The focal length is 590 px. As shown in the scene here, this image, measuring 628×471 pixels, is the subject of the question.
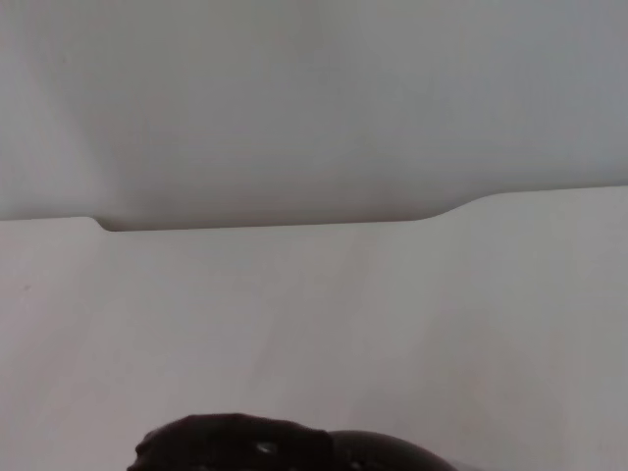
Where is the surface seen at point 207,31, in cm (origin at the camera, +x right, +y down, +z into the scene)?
(-8.0, -14.4, 42.0)

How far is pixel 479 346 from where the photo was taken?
34.0cm

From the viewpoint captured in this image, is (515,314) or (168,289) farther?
(168,289)

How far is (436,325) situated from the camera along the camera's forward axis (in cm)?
36.3

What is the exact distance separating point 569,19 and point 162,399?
1.122 ft

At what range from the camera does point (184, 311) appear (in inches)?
18.02

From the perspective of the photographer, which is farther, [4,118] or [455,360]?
[4,118]

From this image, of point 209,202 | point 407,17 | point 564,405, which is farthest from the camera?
point 209,202

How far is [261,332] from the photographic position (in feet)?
1.35

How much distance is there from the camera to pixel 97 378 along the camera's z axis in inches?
17.22

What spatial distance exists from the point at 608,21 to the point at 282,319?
0.885 feet

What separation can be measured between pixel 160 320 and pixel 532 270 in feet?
0.90

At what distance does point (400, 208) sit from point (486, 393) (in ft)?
0.65

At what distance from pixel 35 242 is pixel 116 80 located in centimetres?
23.5

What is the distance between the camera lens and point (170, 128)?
0.50 m

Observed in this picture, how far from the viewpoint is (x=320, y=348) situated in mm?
382

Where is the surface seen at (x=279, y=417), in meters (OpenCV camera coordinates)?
(-0.025, 0.107, 0.354)

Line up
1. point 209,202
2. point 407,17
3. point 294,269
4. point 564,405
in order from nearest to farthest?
point 564,405
point 407,17
point 294,269
point 209,202

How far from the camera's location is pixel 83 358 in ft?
1.51

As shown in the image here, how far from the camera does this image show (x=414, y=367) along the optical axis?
346mm

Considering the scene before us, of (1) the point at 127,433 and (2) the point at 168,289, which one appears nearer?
(1) the point at 127,433

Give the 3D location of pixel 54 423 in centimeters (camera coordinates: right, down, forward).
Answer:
(-18.6, 13.0, 41.9)

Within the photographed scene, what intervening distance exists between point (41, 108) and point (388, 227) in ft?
1.10
